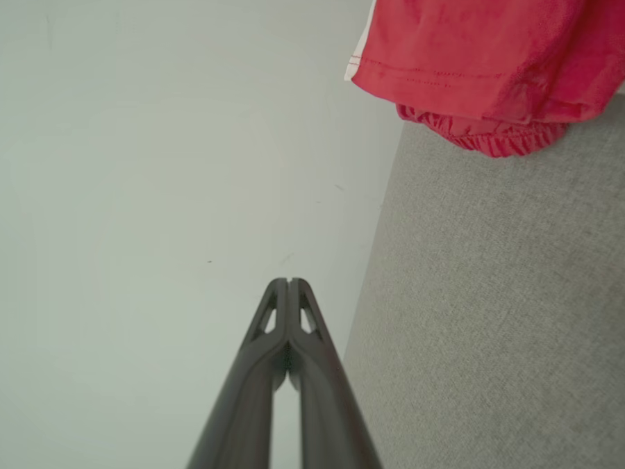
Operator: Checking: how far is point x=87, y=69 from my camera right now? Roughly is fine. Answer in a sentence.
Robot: It's about 14 inches away.
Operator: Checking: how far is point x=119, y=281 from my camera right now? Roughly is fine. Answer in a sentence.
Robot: It's about 18 inches away.
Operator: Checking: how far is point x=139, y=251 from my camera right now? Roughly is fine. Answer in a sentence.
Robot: It's about 17 inches away.
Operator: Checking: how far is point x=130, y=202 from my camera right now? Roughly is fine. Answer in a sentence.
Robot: It's about 16 inches away.
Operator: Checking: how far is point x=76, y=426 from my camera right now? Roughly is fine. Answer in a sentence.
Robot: It's about 20 inches away.
